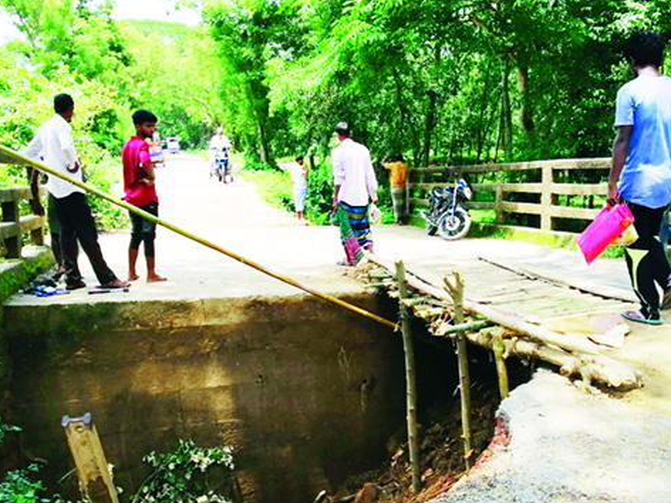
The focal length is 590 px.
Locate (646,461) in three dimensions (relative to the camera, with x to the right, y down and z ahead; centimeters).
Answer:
(138, 94, 253)

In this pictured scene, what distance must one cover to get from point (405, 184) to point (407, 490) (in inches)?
362

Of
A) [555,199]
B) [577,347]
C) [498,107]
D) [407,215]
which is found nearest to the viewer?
[577,347]

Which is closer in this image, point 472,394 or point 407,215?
point 472,394

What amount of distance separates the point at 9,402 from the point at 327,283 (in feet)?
10.00

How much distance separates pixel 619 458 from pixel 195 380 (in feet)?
13.8

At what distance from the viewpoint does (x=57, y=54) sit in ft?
90.1

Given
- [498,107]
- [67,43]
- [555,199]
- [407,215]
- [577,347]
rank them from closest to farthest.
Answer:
[577,347] → [555,199] → [407,215] → [498,107] → [67,43]

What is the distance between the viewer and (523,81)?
39.1 ft

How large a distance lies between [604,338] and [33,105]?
9.78m

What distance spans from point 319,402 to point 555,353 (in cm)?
317

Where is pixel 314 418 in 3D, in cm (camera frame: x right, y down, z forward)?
(-21, 175, 624)

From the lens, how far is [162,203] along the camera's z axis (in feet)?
61.6

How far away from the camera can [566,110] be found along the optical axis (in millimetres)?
11146

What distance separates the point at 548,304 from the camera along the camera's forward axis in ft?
15.9

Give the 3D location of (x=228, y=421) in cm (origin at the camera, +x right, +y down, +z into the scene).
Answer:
(-105, 169, 600)

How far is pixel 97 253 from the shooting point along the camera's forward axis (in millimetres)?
5706

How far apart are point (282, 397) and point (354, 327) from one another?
1013mm

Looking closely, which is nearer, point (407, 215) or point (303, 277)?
point (303, 277)

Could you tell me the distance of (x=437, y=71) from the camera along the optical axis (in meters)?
15.2

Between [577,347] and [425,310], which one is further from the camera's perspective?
[425,310]

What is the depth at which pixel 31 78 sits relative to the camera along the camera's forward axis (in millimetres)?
11210

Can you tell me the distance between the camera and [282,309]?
5.86m
